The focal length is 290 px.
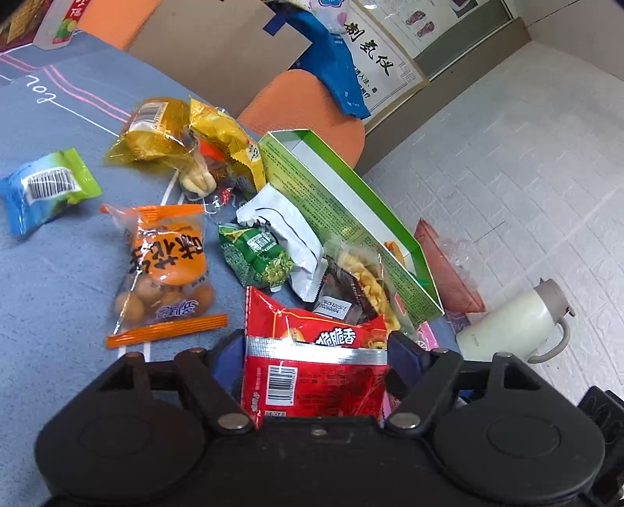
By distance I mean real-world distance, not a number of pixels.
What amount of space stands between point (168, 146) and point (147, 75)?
23.6cm

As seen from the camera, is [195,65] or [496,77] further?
[496,77]

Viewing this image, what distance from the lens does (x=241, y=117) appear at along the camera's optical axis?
59.7 centimetres

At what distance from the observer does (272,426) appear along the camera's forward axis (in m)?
0.06

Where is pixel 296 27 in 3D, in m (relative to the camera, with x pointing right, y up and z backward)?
(-0.064, 0.640, -0.573)

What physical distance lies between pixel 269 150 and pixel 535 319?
0.54m

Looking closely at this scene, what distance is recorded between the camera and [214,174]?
0.20 m

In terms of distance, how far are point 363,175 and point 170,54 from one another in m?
0.88

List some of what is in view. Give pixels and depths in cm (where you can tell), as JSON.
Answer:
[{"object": "blue-green packet", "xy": [43, 187]}, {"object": "white kettle", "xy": [515, 320], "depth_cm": 46.2}, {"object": "green packet", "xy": [257, 257], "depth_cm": 19.5}, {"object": "blue tablecloth", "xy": [59, 273]}, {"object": "orange bag", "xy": [164, 269], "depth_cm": 11.3}, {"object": "red snack packet", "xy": [312, 363], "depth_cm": 12.6}]

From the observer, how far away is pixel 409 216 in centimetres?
91.9

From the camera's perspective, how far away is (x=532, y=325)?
44.0cm

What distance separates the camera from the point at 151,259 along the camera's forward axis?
0.365ft

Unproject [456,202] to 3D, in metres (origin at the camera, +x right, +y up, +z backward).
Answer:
(0.414, 0.200, -0.802)

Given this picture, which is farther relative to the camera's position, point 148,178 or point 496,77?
point 496,77

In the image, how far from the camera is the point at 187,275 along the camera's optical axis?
121 millimetres

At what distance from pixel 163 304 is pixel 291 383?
0.224ft

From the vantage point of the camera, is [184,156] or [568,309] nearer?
[184,156]

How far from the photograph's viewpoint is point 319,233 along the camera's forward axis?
28.4 centimetres
